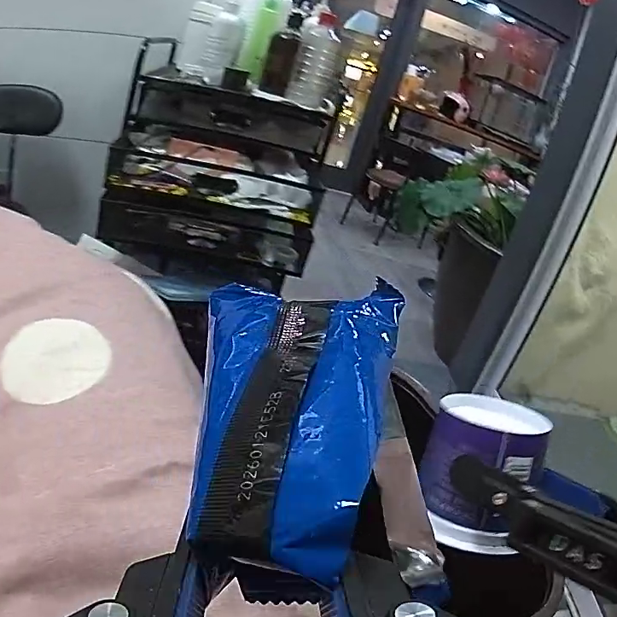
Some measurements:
### How much jaw opening does the shiny blue plastic wrapper at (297,376) require in metres? Roughly is fine. Just the number.
0.04

### Estimate the distance from the camera to the shiny blue plastic wrapper at (297,376). (in metres) Roughly is fine. Just the number.
0.11

